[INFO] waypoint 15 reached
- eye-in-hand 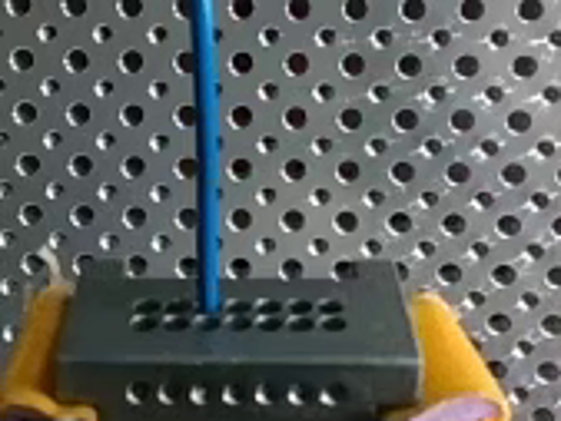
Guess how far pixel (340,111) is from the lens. 364 mm.
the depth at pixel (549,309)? 390 mm.
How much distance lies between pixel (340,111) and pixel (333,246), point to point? 53 mm.
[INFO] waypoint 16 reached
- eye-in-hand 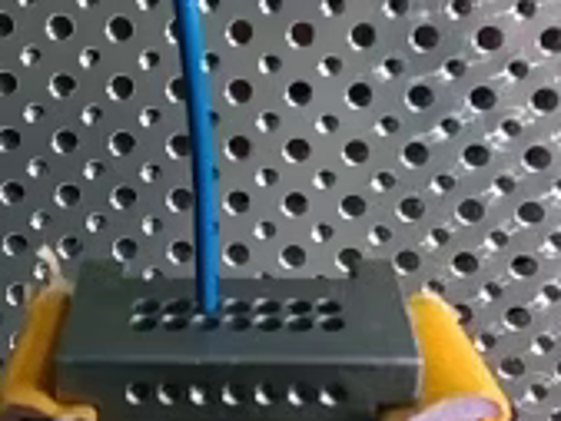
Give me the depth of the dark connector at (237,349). 110 mm.
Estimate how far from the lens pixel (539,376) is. 372 mm.
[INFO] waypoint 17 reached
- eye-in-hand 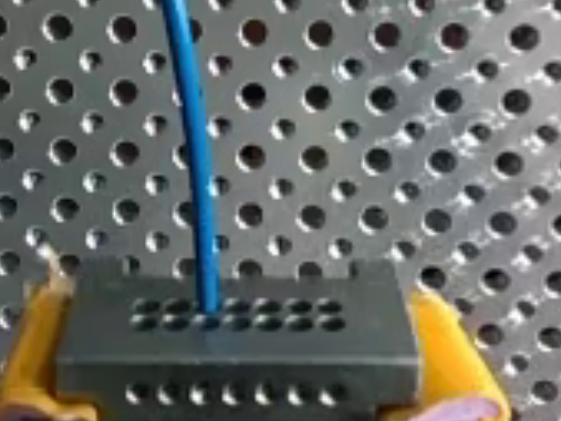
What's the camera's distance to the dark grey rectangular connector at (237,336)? 113 mm.
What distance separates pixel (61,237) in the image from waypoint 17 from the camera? 325 mm.
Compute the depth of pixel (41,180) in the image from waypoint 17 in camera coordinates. 320 mm.
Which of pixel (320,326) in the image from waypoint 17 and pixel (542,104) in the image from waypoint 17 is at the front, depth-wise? Pixel (320,326) in the image from waypoint 17.
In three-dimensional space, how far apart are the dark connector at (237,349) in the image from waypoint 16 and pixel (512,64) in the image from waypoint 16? 245 mm.
